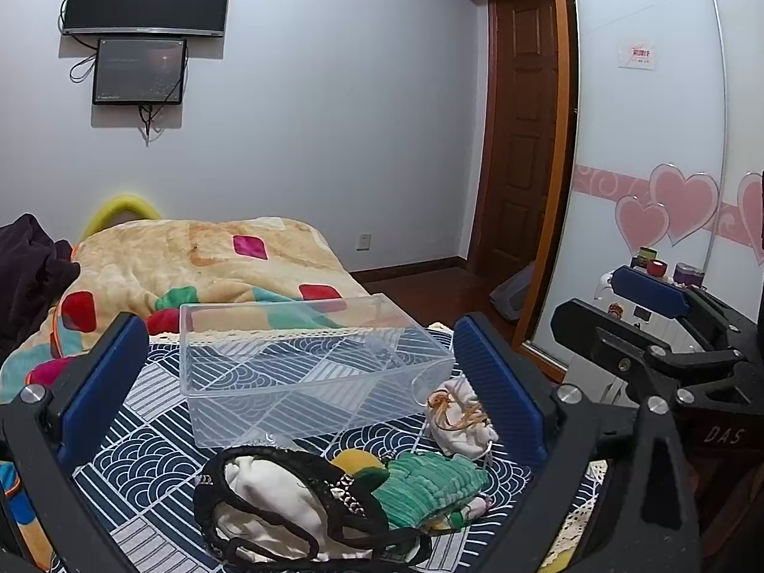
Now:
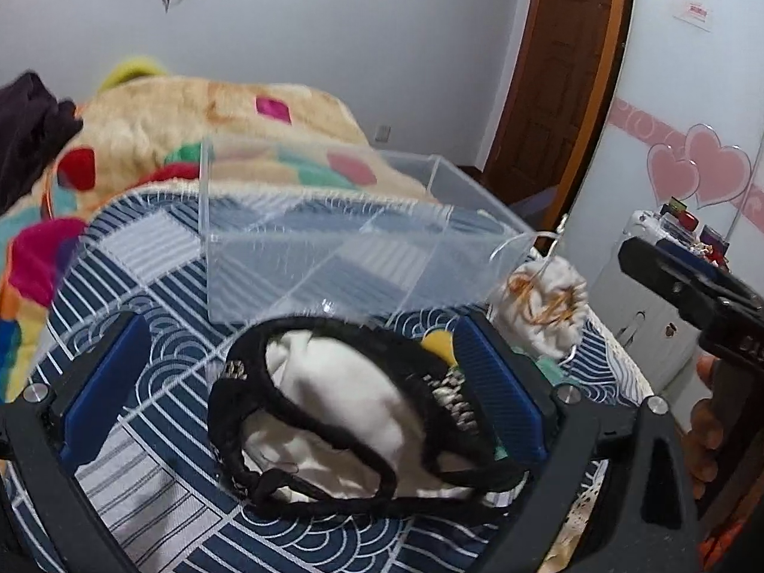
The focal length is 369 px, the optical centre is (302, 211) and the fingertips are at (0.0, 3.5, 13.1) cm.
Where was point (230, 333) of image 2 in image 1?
[212, 455]
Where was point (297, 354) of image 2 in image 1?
[244, 470]
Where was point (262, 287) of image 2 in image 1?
[235, 420]
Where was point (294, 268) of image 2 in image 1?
[260, 404]
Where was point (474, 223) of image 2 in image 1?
[423, 342]
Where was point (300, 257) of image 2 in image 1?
[266, 395]
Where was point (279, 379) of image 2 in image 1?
[234, 484]
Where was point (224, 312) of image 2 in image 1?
[206, 440]
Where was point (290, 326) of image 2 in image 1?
[239, 453]
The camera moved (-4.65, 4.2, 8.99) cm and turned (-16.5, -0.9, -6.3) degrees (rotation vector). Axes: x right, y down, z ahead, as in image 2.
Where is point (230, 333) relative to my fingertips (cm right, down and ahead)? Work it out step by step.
Same point in image 1: (212, 455)
Lens distortion: too large to triangulate
Depth by eye ≈ 22.4 cm
Right of the camera ≈ -4.6 cm
Down from the camera ≈ 7.8 cm
Offset = (right, down, depth) − fingertips = (-4.6, 7.8, 22.4) − (0.0, 3.5, 13.1) = (-4.6, 4.3, 9.3) cm
If I closed now, would that point be between the fingertips? no
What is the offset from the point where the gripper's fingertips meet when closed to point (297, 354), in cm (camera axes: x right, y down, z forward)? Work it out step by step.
Same point in image 1: (244, 470)
Lens distortion: too large to triangulate
Depth by eye ≈ 14.0 cm
Right of the camera ≈ -0.2 cm
Down from the camera ≈ 5.7 cm
Offset = (right, down, depth) − fingertips = (-0.2, 5.7, 14.0) − (0.0, 3.5, 13.1) = (-0.2, 2.2, 0.9) cm
If I closed now, would that point be between the fingertips? no
